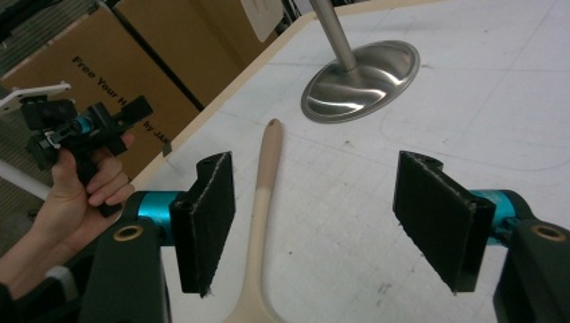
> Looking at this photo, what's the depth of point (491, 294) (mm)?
about 155 mm
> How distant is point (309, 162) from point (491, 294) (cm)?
about 18 cm
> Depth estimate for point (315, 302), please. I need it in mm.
about 203 mm
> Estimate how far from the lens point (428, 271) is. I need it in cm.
about 18 cm
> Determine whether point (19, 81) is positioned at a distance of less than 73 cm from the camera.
no
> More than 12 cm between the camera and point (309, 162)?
yes
